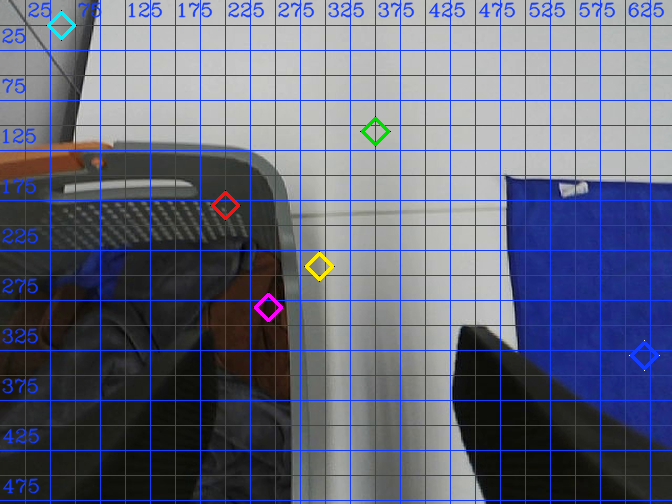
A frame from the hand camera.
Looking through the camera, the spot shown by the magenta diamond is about 18.0 in away.
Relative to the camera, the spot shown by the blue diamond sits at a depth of 19.3 in.
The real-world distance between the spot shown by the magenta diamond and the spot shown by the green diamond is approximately 9.6 in.
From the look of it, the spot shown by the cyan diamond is 23.8 in from the camera.
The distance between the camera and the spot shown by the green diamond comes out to 23.1 in.
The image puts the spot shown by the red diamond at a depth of 16.9 in.
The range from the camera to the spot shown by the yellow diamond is 20.6 in.
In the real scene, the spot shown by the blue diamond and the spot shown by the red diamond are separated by 16.1 in, point to point.
